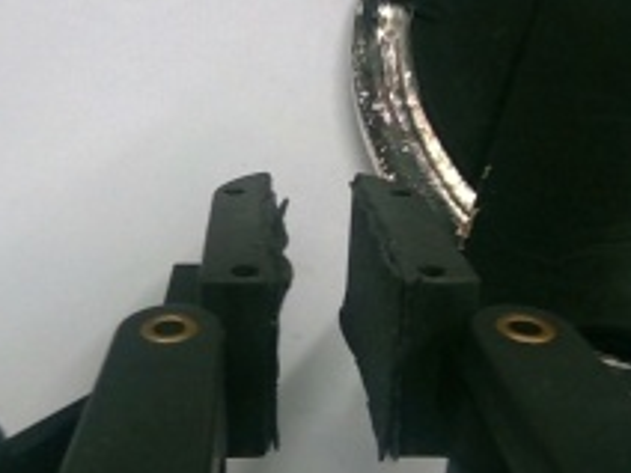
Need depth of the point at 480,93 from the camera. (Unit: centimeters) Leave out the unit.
16.1
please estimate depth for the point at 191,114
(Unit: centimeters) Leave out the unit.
15.7
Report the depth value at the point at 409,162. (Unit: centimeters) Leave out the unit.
14.8
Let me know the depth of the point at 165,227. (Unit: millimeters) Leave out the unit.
138
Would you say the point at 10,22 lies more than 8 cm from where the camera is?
Yes
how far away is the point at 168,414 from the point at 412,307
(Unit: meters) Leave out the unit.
0.034
